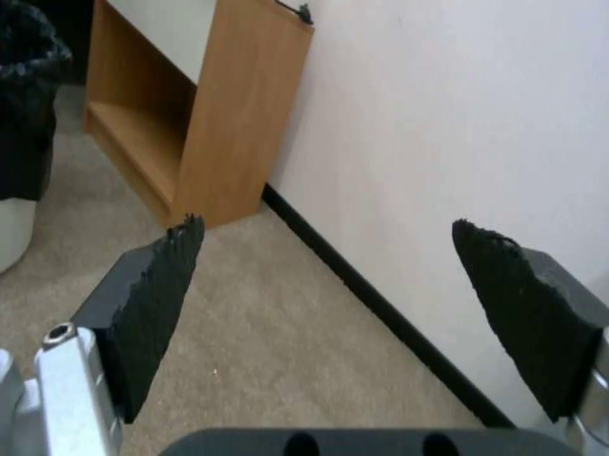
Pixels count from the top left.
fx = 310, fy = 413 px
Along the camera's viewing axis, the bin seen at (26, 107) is 42.3cm out.
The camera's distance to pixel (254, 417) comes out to 53.3cm.
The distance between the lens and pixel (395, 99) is 80.2cm.
